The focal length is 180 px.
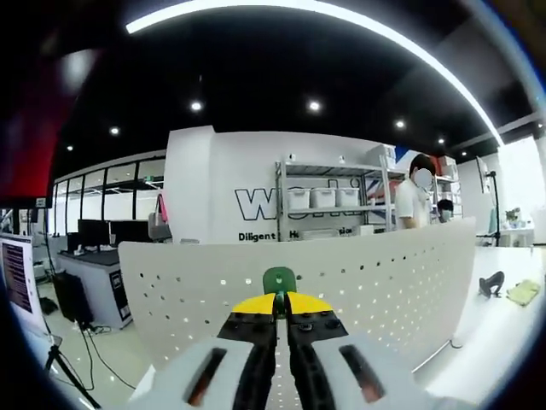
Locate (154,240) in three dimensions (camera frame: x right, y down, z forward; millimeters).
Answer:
(-1578, 400, 1916)

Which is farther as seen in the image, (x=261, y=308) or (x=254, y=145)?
(x=254, y=145)

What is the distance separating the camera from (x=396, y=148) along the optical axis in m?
3.078

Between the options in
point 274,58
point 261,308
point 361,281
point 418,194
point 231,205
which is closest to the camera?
point 261,308

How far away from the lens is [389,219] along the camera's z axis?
2190 millimetres

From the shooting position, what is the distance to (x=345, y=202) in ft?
7.017

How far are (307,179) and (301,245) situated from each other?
262.8 centimetres

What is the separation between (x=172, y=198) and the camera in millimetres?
2177

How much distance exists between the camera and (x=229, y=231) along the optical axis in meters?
2.522

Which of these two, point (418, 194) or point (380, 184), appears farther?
point (380, 184)

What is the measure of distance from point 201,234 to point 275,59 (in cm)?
242.2

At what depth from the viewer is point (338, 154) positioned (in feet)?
9.252

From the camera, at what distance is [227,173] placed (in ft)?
8.415

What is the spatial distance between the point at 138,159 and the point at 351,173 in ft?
13.222

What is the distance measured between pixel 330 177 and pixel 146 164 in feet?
11.388

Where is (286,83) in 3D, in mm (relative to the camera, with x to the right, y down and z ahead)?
(124, -1727, 2038)

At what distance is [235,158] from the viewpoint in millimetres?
2596

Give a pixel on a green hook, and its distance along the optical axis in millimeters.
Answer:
(280, 280), 118 millimeters
